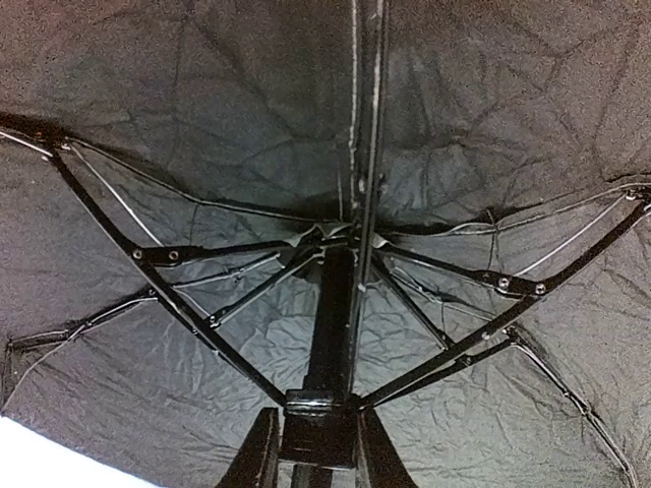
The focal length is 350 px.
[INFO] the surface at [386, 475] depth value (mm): 60
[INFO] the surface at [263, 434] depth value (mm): 75
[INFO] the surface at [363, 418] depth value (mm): 83
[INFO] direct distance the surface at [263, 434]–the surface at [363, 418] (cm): 2.6
